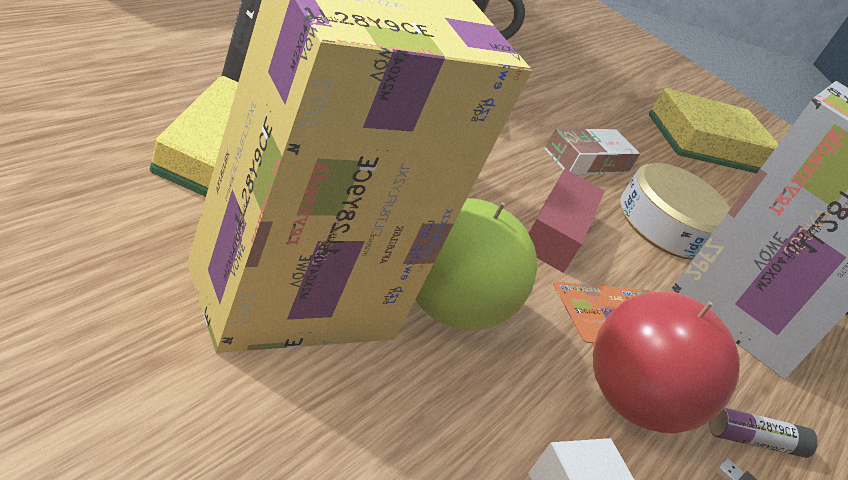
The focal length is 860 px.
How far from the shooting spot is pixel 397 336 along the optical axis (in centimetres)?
47.7

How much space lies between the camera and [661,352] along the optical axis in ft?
1.480

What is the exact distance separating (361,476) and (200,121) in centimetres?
24.2

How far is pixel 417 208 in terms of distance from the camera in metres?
0.405

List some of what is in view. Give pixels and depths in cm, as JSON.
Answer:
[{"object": "can", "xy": [672, 208], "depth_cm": 64.3}, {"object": "sponge", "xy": [712, 131], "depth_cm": 80.1}]

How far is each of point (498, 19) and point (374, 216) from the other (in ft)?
1.857

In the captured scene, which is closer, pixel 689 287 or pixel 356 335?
pixel 356 335

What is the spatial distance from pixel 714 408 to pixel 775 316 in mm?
148

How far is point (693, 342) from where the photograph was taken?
453 millimetres

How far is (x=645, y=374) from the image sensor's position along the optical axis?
0.453 m

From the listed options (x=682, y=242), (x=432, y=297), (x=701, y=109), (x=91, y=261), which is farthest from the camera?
(x=701, y=109)

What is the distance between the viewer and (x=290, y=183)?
0.361 meters

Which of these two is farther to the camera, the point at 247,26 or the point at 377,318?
the point at 247,26

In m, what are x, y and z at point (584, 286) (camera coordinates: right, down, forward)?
(0.109, 0.032, 0.582)

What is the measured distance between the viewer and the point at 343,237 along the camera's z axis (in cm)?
39.8

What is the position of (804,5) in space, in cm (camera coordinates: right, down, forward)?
(184.6, -113.8, 416.6)

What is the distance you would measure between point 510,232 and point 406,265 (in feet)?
0.229

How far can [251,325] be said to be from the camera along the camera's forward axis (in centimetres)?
41.5
